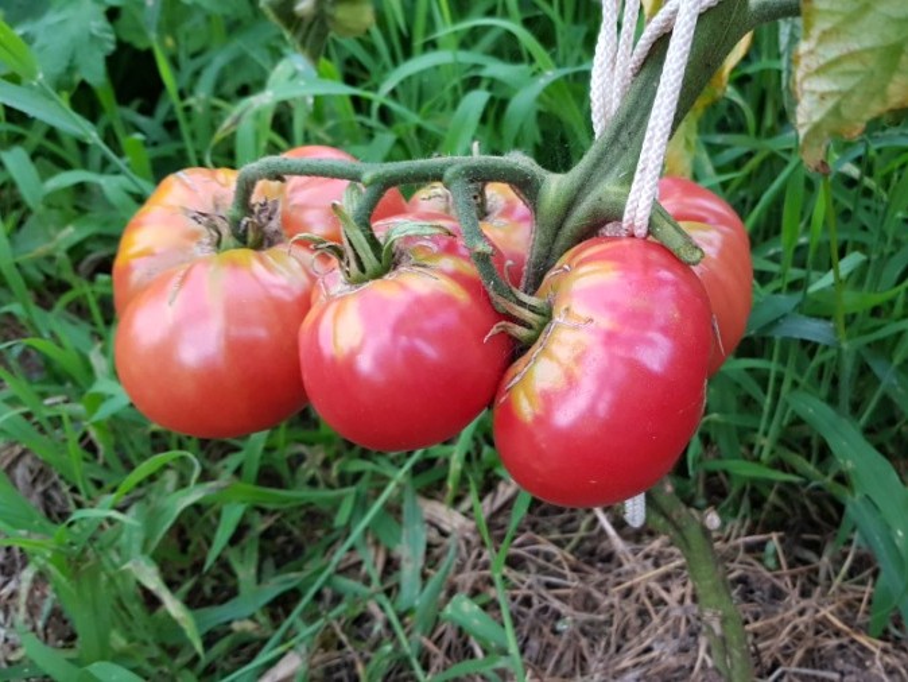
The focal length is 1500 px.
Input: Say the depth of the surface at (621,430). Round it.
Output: Close to 19 inches.
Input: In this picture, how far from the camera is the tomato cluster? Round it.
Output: Its depth is about 19 inches.
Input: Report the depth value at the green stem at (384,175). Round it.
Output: 19 inches or so.
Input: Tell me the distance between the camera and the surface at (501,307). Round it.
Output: Around 20 inches.
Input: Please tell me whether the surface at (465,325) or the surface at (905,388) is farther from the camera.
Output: Probably the surface at (905,388).
